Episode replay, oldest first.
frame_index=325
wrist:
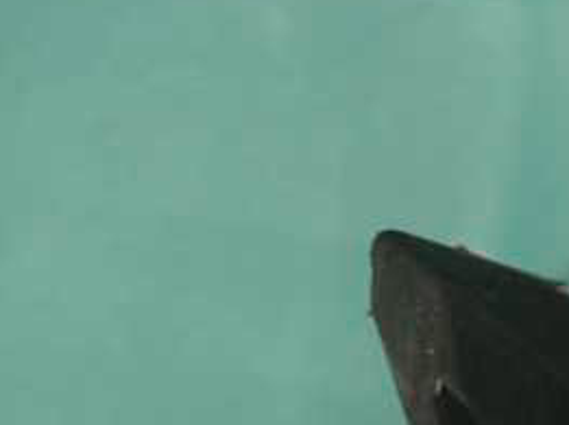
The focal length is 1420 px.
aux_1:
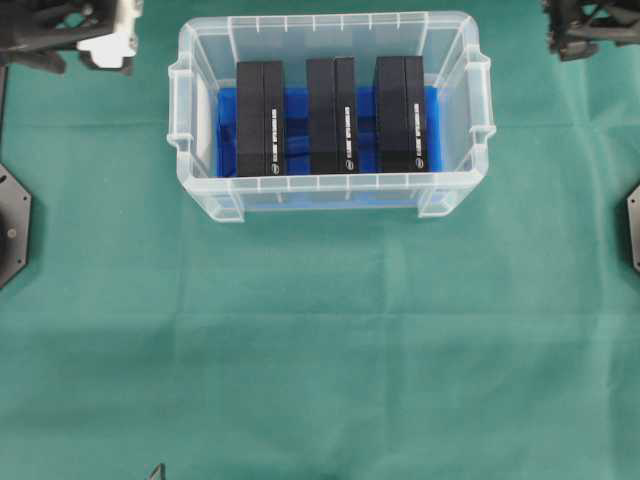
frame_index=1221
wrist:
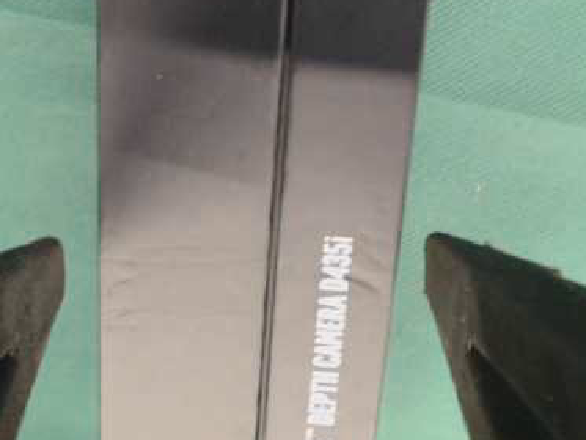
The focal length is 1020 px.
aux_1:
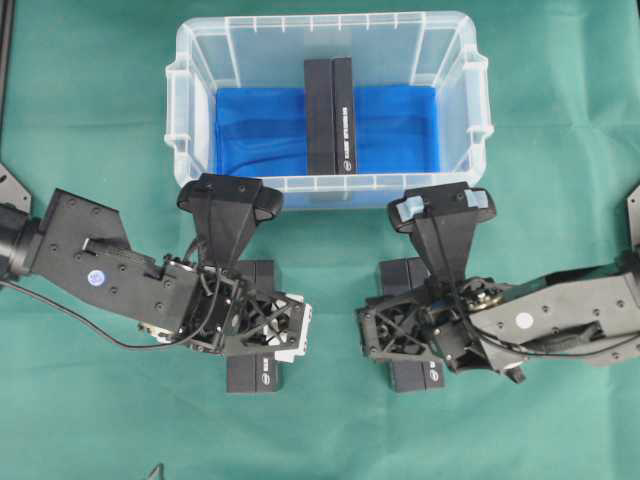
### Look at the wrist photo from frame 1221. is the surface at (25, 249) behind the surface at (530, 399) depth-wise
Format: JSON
{"result": true}

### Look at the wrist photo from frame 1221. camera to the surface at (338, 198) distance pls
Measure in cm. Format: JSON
{"result_cm": 16.9}

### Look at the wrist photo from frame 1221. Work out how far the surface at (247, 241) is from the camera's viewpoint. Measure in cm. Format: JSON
{"result_cm": 17.3}

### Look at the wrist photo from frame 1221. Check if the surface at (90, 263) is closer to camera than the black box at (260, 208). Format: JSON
{"result": false}

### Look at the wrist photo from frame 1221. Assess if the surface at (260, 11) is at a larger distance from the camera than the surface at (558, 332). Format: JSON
{"result": true}

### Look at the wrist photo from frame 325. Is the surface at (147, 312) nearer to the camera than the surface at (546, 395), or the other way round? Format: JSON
{"result": "surface at (546, 395)"}

